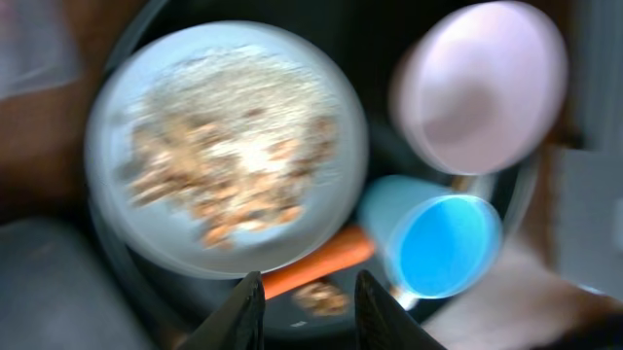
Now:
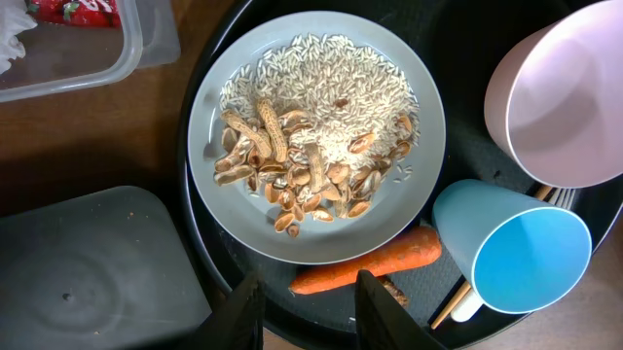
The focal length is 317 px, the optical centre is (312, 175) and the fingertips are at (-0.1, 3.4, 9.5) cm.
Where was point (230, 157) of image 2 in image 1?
[148, 176]
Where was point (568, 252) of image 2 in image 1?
[473, 235]
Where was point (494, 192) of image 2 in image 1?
[412, 184]
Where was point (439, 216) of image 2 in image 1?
[369, 213]
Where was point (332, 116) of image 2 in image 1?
[248, 126]
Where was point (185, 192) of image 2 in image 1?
[104, 219]
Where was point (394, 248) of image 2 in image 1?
[329, 249]
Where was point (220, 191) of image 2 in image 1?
[142, 212]
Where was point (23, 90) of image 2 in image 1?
out of view
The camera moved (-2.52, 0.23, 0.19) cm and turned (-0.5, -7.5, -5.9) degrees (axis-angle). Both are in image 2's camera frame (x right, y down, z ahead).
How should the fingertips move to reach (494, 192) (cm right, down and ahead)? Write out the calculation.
Same point in image 1: (412, 184)
Lens distortion: small
Without the rotation = (412, 184) rotated by (0.5, 7.5, 5.9) degrees = (458, 195)
Shift in x = 458 − 494 = -36 px
Pixels from centre = 458 − 312 = 146 px
Depth = (focal length × move right − pixels from centre × move ahead) / shift = (317 × (-2.52) − 146 × 0.19) / (-36) = (-798.84 − 27.74) / (-36) = -826.58 / (-36) = 23.0 cm
Right of the camera = (x − centre x) × depth / focal length = (494 − 312) × 23.0 / 317 = 13.2 cm
Down from the camera = (y − centre y) × depth / focal length = (192 − 175) × 23.0 / 317 = 1.2 cm
From the fingertips = (right, down, depth) − fingertips = (13.2, 1.2, 23.0) − (-0.1, 3.4, 9.5) = (13.3, -2.2, 13.5) cm
Between the fingers? no
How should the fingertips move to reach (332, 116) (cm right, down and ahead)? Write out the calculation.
Same point in image 1: (248, 126)
Lens distortion: small
Without the rotation = (248, 126) rotated by (0.5, 7.5, 5.9) degrees = (296, 120)
Shift in x = 296 − 332 = -36 px
Pixels from centre = 296 − 312 = -16 px
Depth = (focal length × move right − pixels from centre × move ahead) / shift = (317 × (-2.52) − (-16) × 0.19) / (-36) = (-798.84 − (-3.04)) / (-36) = -795.8 / (-36) = 22.1 cm
Right of the camera = (x − centre x) × depth / focal length = (332 − 312) × 22.1 / 317 = 1.4 cm
Down from the camera = (y − centre y) × depth / focal length = (116 − 175) × 22.1 / 317 = -4.1 cm
From the fingertips = (right, down, depth) − fingertips = (1.4, -4.1, 22.1) − (-0.1, 3.4, 9.5) = (1.5, -7.5, 12.6) cm
Between the fingers? no
